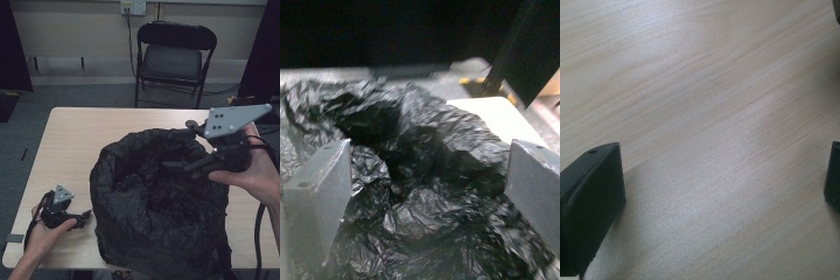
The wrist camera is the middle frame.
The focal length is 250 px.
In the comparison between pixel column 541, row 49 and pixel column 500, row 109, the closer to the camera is pixel column 500, row 109.
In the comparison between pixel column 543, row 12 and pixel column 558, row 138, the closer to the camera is pixel column 543, row 12.
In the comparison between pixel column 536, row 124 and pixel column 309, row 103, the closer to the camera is pixel column 309, row 103.
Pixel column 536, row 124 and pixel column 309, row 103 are 1.8 meters apart.
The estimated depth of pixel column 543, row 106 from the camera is 2.0 meters.
